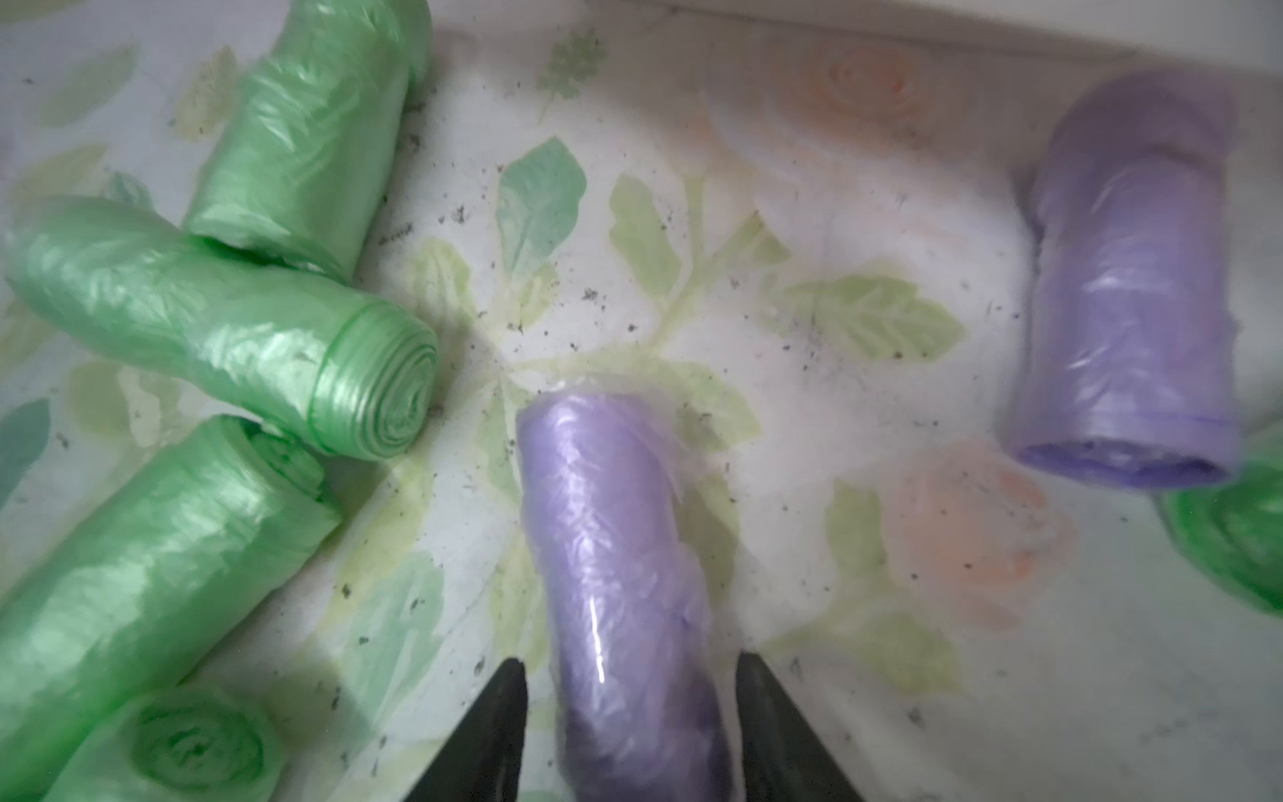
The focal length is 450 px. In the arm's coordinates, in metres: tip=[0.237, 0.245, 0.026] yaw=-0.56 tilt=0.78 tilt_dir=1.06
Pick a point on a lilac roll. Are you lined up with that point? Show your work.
Lilac roll: at (1124, 408)
Spot straight below the gripper: (633, 675)
Offset right in the image ≈ 0.109 m
Offset up in the image ≈ 0.053 m
Image right, in the arm's axes = (cos(yaw), sin(yaw)) = (cos(-0.56), sin(-0.56)) = (0.847, -0.531)
Image up, in the arm's axes = (-sin(yaw), cos(yaw)) = (0.531, 0.847)
Move = offset right · image right + offset up · image up = 0.109 · (0.847, -0.531) + 0.053 · (0.531, 0.847) = (0.120, -0.013) m
New position = tip + move = (0.237, 0.245) + (0.120, -0.013) = (0.357, 0.232) m
Distance to move = √(0.120² + (-0.013)²) = 0.121 m
Lined up (within 0.02 m)? 0.121 ≥ 0.02, so no
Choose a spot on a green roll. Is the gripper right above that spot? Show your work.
Green roll: at (296, 171)
Spot straight below the gripper: (633, 675)
Offset right in the image ≈ -0.091 m
Offset up in the image ≈ 0.115 m
Image right, in the arm's axes = (cos(yaw), sin(yaw)) = (cos(-0.56), sin(-0.56)) = (0.847, -0.531)
Image up, in the arm's axes = (-sin(yaw), cos(yaw)) = (0.531, 0.847)
Move = offset right · image right + offset up · image up = -0.091 · (0.847, -0.531) + 0.115 · (0.531, 0.847) = (-0.016, 0.146) m
New position = tip + move = (0.237, 0.245) + (-0.016, 0.146) = (0.221, 0.391) m
Distance to move = √((-0.016)² + 0.146²) = 0.147 m
Lined up (within 0.02 m)? 0.147 ≥ 0.02, so no
